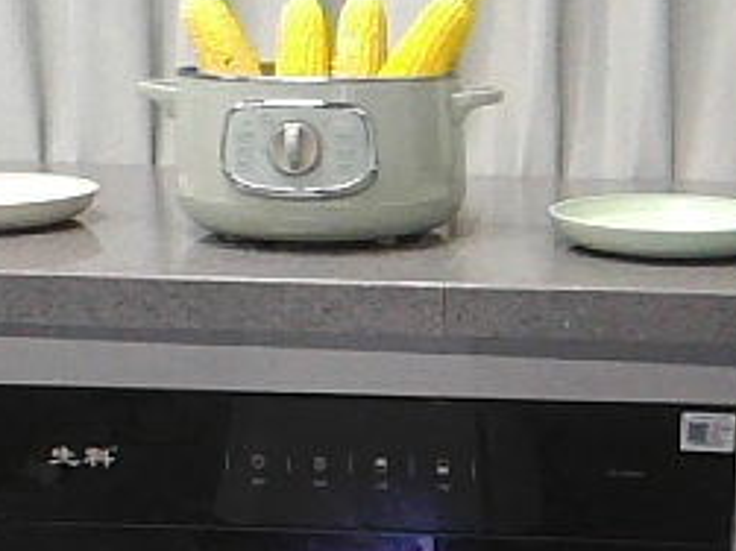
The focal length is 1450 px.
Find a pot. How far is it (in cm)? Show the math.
Pixel: (280, 159)
Opposite edges: (175, 154), (463, 160)
Span in the image = sqrt((463 - 175)**2 + (160 - 154)**2) = 288 px
Real span ~ 23.2 cm
Distance = focal length * real span / span in the image = 1450 * 23.2 / 288 = 116.8 cm
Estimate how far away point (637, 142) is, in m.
1.630
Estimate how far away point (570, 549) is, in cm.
111.5
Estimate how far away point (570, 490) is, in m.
1.102
